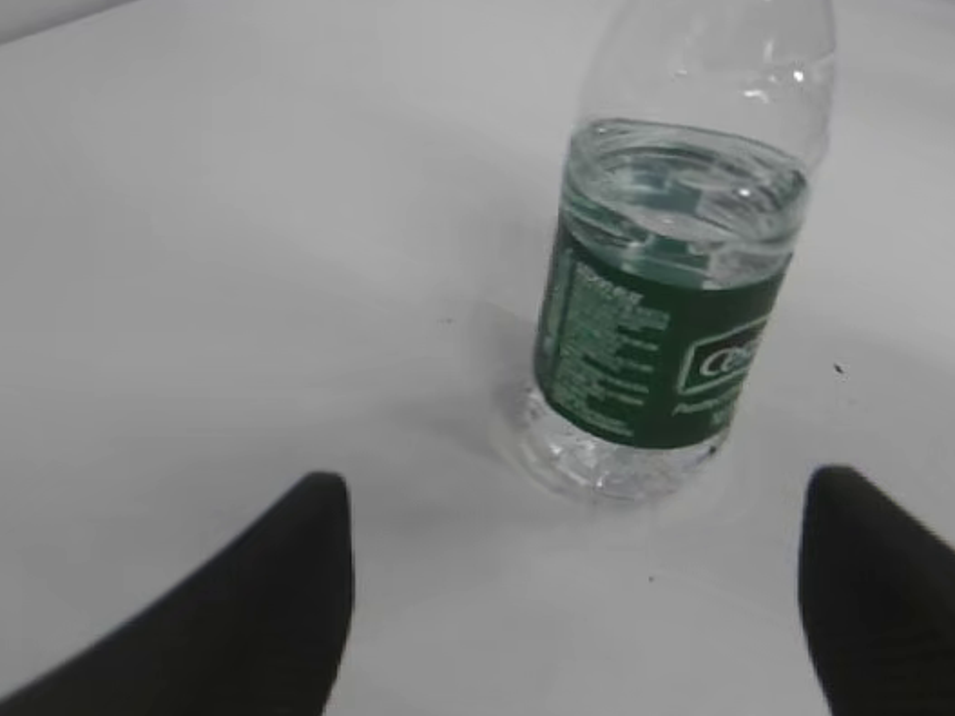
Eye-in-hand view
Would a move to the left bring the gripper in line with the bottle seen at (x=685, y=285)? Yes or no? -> No
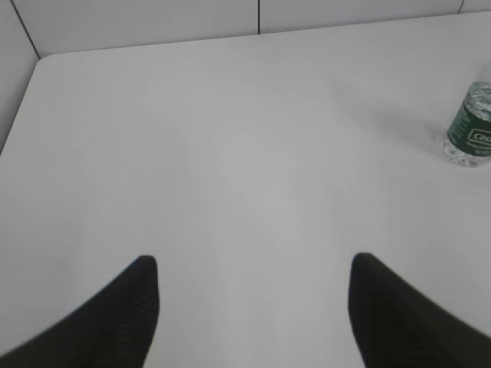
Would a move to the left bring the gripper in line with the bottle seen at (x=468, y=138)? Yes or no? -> No
